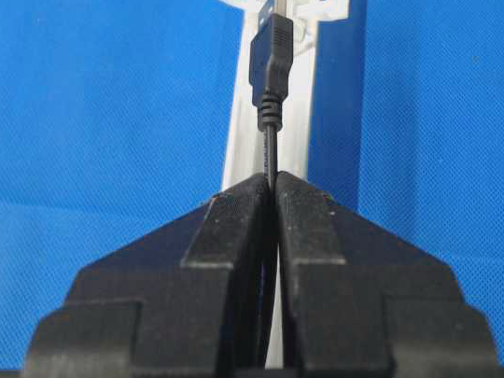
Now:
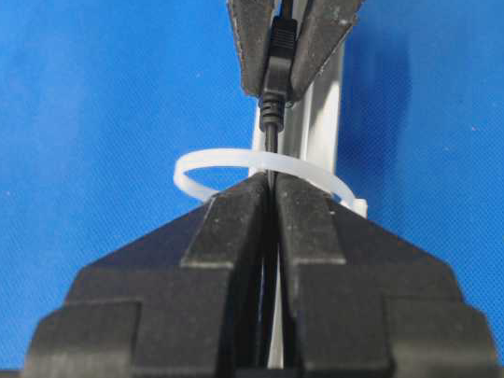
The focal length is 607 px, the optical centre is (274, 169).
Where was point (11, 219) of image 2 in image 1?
[42, 42]
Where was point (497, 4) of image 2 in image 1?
out of view
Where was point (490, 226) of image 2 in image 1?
[459, 49]
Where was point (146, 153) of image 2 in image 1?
out of view
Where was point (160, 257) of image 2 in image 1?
on the gripper
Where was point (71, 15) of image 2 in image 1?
out of view
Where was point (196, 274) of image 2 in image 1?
on the gripper
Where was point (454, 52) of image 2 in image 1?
out of view
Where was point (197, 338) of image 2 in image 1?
on the gripper
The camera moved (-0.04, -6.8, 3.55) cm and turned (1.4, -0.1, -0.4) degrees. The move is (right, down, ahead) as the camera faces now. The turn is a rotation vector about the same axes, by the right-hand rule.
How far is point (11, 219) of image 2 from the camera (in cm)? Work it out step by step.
Same point in image 1: (42, 42)
Lens distortion: small
With the camera's turn undone = (42, 42) rotated by (-1.4, 0.1, 0.4) degrees = (45, 56)
Disparity in y = 56 − 219 = -163 px
Pixels from centre = 56 − 169 = -113 px
Depth = (focal length × move down − pixels from centre × move ahead) ÷ disparity = (607 × (-6.8) − (-113) × 3.55) ÷ (-163) = (-4127.6 − (-401.15)) ÷ (-163) = -3726.45 ÷ (-163) = 22.9 cm
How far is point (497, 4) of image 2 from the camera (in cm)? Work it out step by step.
Same point in image 1: out of view, so can't triangulate
Estimated depth ≈ 27.2 cm
